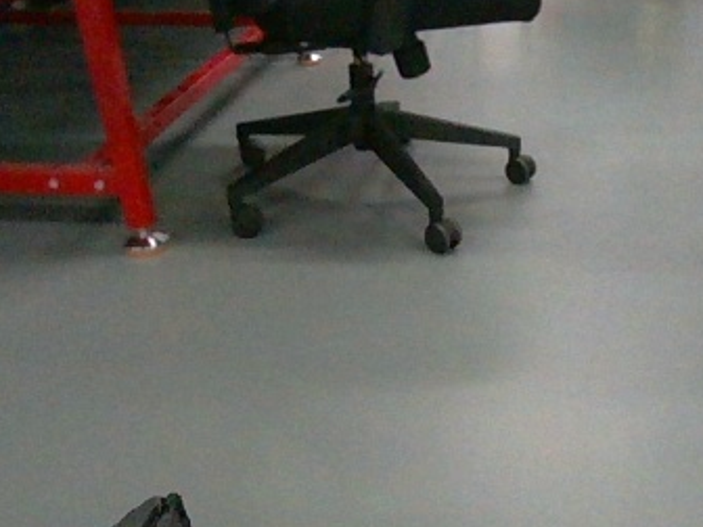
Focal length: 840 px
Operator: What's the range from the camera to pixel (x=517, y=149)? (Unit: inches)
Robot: 69.6 inches
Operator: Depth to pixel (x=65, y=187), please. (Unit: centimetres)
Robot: 152.7 centimetres
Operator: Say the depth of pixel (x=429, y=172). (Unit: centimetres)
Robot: 185.5 centimetres
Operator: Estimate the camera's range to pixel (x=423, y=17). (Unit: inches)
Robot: 55.8 inches
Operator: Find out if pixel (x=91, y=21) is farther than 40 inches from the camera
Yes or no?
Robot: yes
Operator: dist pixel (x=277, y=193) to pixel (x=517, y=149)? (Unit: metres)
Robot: 0.510 metres
